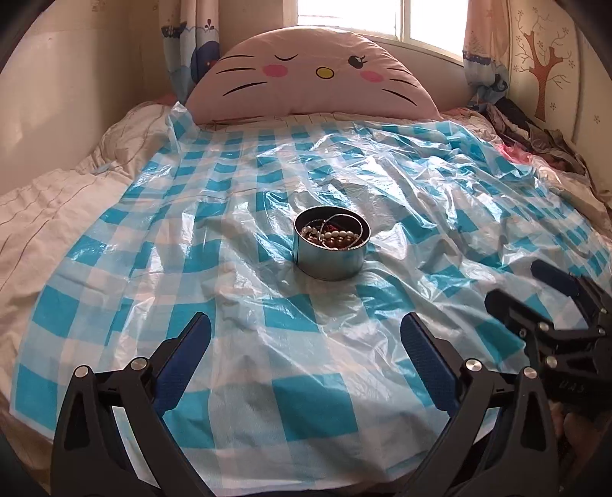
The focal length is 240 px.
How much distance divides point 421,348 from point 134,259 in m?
0.347

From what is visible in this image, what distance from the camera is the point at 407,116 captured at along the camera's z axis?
80.9 centimetres

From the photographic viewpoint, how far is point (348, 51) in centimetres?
71.2

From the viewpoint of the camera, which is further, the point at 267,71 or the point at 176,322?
the point at 267,71

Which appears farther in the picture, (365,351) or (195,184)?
(195,184)

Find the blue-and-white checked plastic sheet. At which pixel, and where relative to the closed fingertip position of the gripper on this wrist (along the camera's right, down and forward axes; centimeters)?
(267, 183), offset (-7.2, -16.5, 32.6)

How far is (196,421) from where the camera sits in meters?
0.136

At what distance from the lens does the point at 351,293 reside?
0.267 meters

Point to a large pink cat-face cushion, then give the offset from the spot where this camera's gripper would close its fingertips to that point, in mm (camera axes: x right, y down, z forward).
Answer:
(314, 77), offset (41, -705, 612)

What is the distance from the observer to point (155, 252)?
297mm

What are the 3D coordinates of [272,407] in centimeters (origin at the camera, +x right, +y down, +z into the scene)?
(-2.4, 12.2, 15.1)

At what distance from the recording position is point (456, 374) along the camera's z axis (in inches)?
2.38

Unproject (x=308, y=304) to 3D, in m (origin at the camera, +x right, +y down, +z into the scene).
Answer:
(0.005, 0.061, 0.254)

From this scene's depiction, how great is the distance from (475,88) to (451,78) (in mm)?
192

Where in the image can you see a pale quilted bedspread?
(57, 213)

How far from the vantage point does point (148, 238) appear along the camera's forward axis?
1.018ft

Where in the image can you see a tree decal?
[541, 72]

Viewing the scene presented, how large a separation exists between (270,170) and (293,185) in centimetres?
11.4

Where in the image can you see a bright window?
(359, 19)

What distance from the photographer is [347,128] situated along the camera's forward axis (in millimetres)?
749

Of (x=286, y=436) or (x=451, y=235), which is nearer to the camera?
(x=286, y=436)

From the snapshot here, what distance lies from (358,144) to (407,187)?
0.980 ft
